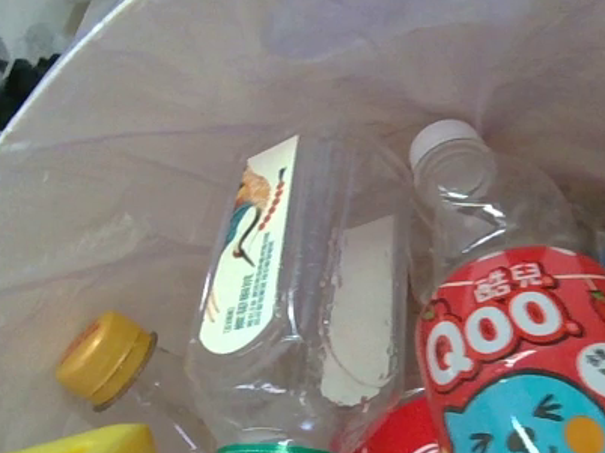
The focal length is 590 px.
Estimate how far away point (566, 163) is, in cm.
22.8
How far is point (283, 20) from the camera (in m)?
0.189
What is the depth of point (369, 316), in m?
0.194
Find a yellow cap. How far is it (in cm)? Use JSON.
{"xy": [104, 357], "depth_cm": 19.4}
